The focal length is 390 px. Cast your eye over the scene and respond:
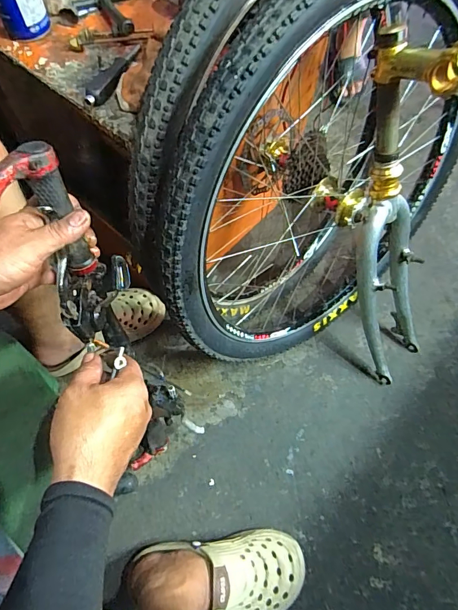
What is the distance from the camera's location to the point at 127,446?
1.139 ft

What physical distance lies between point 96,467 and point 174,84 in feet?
1.27

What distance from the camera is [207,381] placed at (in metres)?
0.84

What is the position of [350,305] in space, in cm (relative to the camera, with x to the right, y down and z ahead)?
(26.9, 0.0, 90.0)

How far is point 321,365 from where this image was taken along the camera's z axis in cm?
87.0

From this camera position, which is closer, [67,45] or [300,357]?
[67,45]

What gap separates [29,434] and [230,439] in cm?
41.2

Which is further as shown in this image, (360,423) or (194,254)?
(360,423)

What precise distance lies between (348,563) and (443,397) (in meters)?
0.38

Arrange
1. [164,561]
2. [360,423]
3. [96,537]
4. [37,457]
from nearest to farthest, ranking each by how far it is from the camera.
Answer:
[96,537] < [37,457] < [164,561] < [360,423]

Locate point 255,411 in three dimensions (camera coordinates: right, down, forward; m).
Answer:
(0.051, 0.218, 0.816)

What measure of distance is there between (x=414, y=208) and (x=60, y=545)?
32.67 inches

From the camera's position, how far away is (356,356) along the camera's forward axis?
2.909 ft

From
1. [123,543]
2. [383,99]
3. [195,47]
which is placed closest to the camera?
[195,47]

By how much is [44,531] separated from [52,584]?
0.03 metres

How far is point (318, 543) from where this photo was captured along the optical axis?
731 millimetres

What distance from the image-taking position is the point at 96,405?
13.28 inches

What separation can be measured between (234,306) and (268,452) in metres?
0.29

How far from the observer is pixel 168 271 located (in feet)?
1.59

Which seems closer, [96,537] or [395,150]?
[96,537]

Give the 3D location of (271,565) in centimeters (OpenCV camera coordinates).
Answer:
(6.7, 42.5, 65.5)

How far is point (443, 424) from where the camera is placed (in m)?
0.83

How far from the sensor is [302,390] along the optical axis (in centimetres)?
84.6
